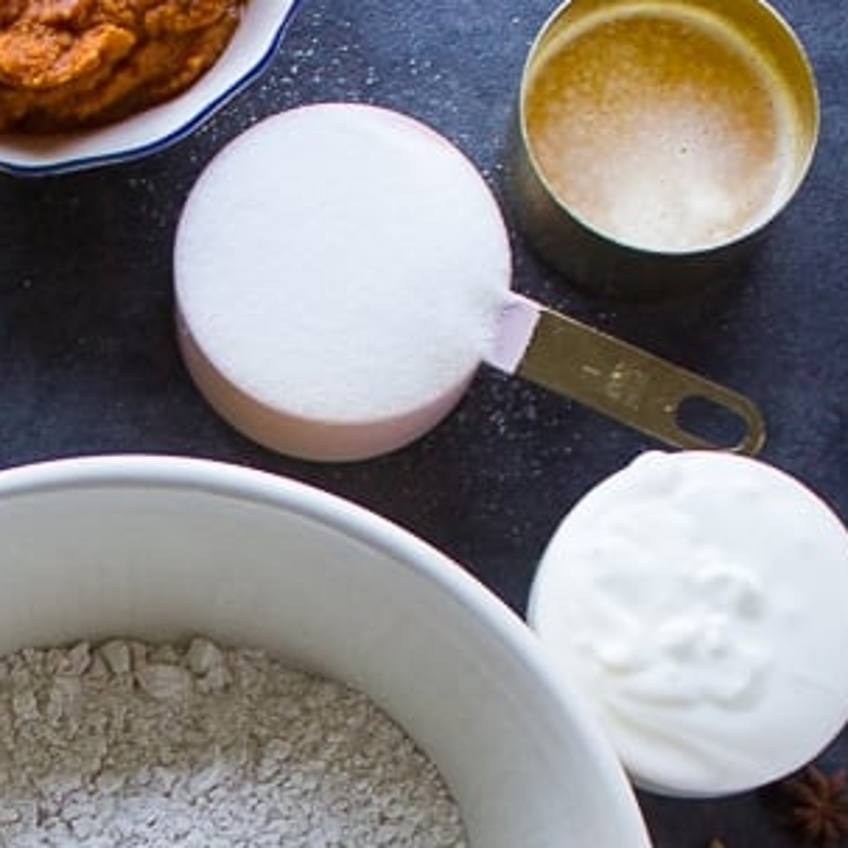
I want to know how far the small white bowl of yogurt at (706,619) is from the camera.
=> 76.4 centimetres
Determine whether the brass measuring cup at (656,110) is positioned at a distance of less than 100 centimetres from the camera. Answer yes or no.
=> yes
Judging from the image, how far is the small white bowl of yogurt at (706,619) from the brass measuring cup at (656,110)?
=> 13.3 centimetres
